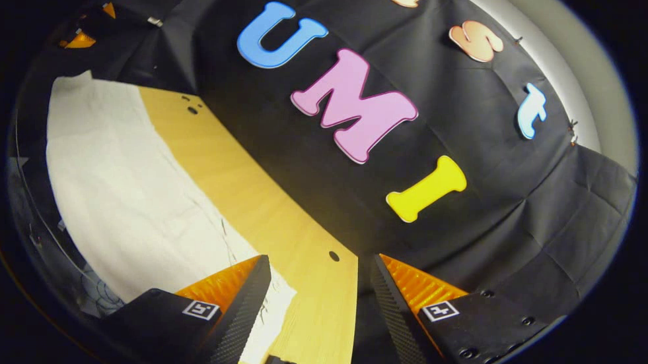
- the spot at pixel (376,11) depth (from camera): 48cm
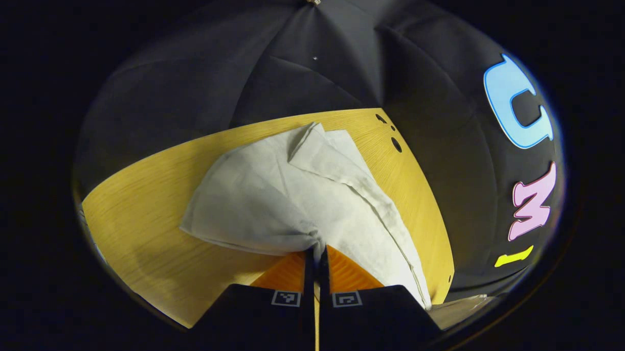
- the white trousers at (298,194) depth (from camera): 15cm
